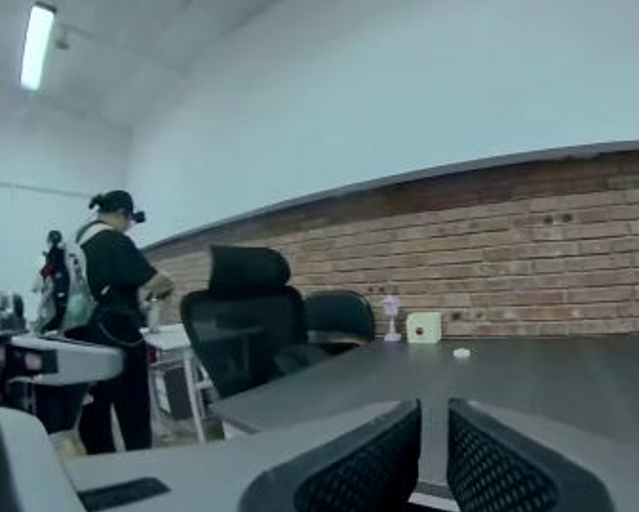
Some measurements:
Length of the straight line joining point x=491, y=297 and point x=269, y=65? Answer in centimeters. 193.6 cm
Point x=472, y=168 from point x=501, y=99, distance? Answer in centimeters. 28.4 cm
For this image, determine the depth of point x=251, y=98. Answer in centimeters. 185.6 cm
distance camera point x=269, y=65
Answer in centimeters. 178.8 cm
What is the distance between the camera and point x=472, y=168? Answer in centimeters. 94.2 cm
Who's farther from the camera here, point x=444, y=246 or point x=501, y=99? point x=444, y=246
